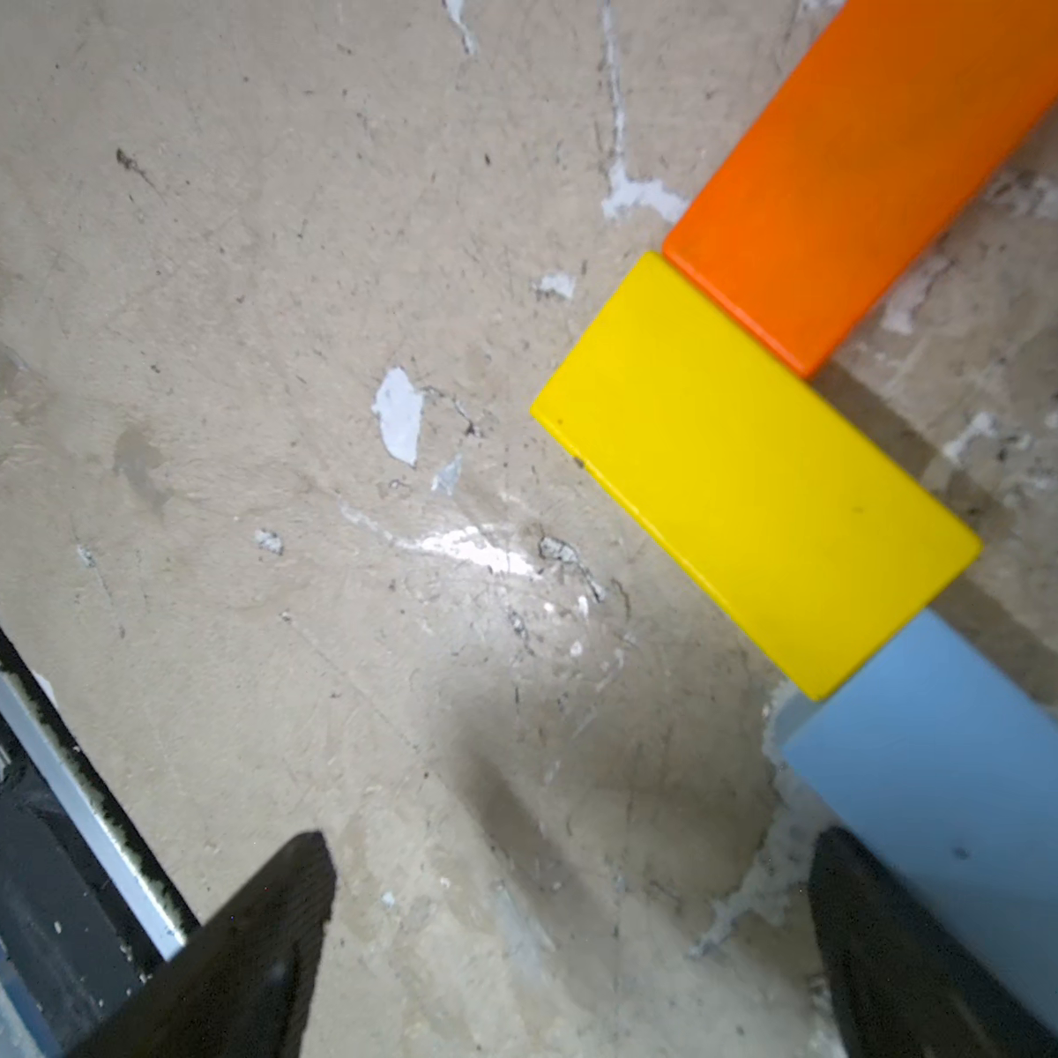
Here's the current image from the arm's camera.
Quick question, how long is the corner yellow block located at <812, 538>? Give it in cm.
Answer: 6.0cm
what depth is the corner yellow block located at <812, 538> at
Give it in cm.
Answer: 8.3cm
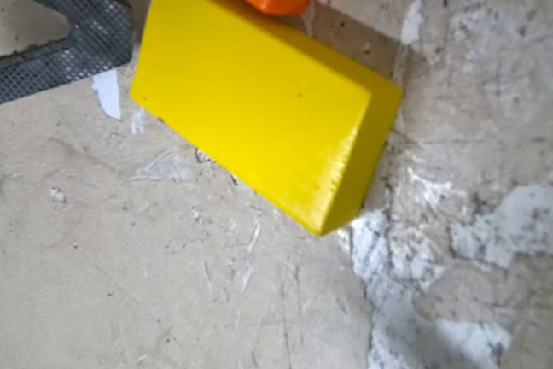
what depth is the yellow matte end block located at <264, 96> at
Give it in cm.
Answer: 11.6cm
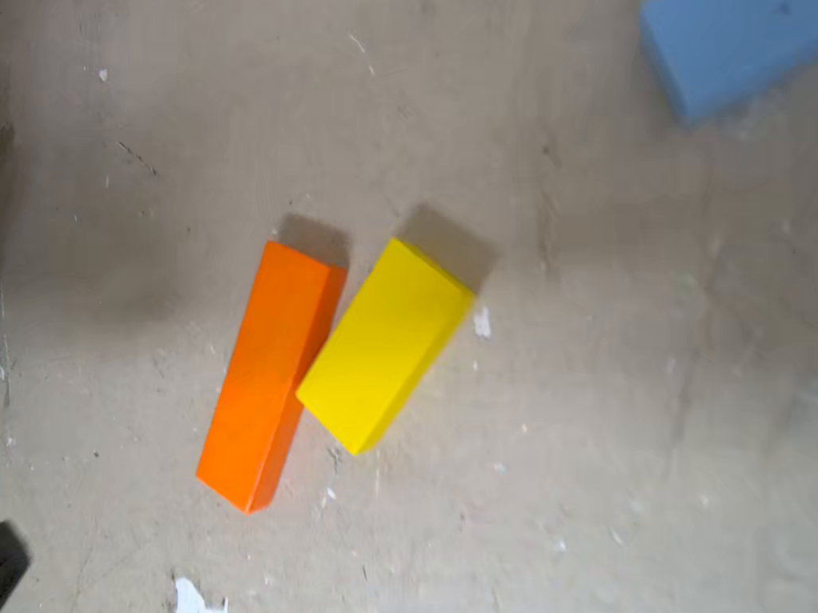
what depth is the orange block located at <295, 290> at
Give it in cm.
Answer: 18.7cm
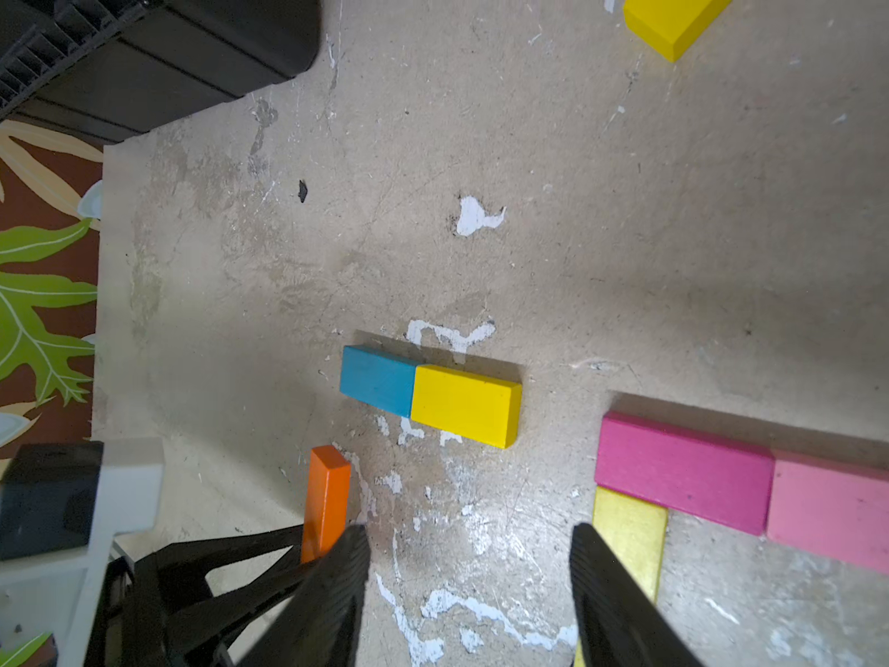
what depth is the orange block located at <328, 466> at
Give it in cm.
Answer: 21.5cm
